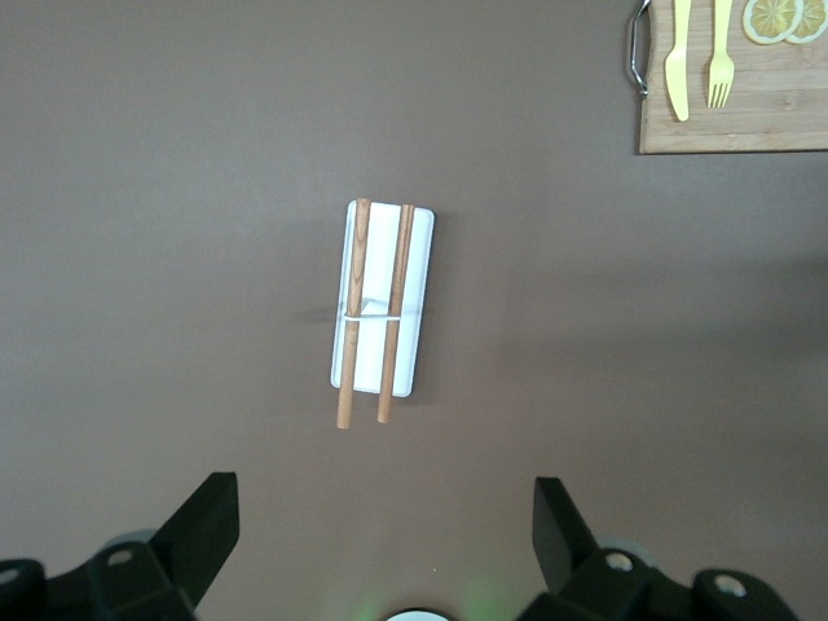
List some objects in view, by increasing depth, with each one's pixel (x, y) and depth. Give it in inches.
wooden stick: [362, 210]; 19.4 in
wooden stick: [405, 228]; 20.4 in
yellow fork: [722, 67]; 21.9 in
yellow knife: [675, 62]; 21.9 in
wooden cutting board: [778, 100]; 22.3 in
white rectangular tray: [382, 234]; 24.0 in

